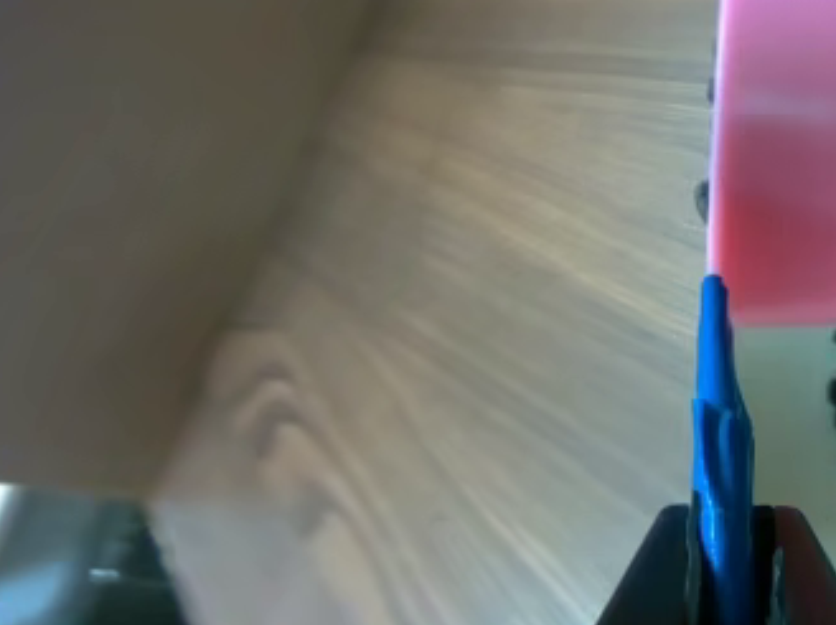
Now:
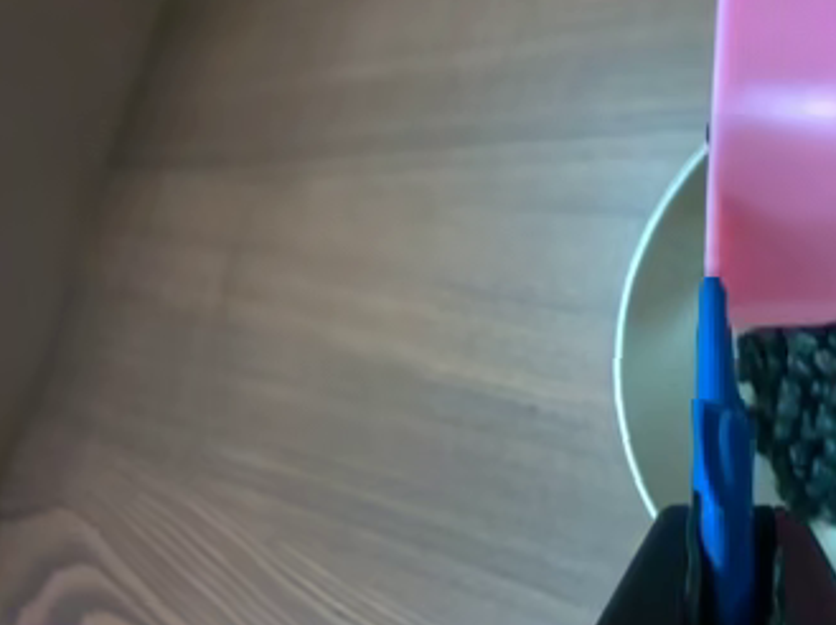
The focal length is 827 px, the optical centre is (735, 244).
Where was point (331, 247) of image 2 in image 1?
[513, 151]
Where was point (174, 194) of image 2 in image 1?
[398, 79]
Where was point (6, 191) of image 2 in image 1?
[273, 57]
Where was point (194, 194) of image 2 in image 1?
[413, 82]
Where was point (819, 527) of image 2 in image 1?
out of view
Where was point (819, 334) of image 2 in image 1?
out of view
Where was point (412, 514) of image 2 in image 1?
[537, 403]
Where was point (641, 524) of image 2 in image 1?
hidden
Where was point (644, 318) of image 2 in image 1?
hidden
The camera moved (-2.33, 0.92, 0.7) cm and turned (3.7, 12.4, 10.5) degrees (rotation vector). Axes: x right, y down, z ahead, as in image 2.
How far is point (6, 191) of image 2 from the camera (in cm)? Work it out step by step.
Same point in image 1: (273, 57)
Lens distortion: too large to triangulate
Depth ≈ 67.1 cm
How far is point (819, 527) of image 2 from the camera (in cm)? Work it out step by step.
Same point in image 1: out of view, so can't triangulate
Depth ≈ 27.7 cm
